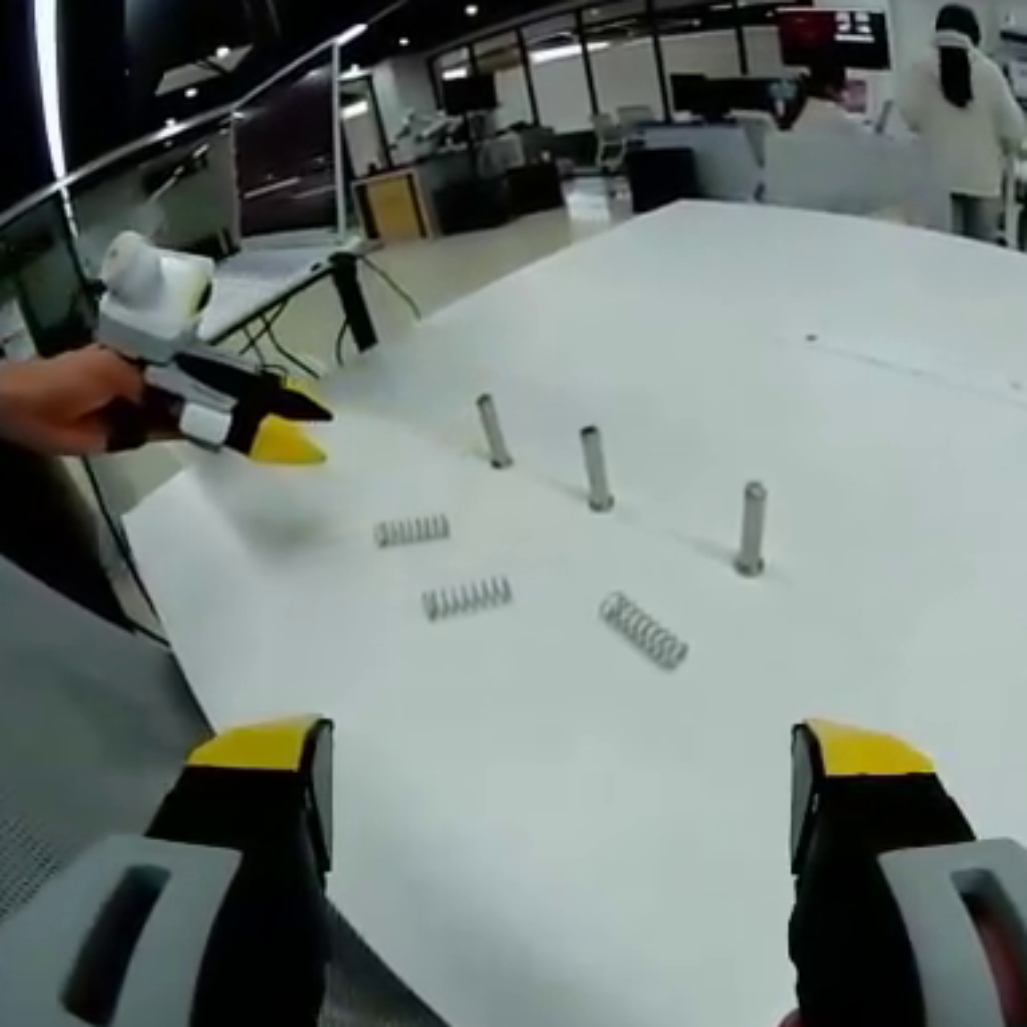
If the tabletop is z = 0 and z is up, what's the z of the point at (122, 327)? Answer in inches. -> 8.0 inches
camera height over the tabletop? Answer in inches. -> 9.5 inches
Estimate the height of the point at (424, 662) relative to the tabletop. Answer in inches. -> 0.0 inches
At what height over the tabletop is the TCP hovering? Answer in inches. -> 4.6 inches
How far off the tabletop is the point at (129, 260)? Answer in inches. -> 9.4 inches
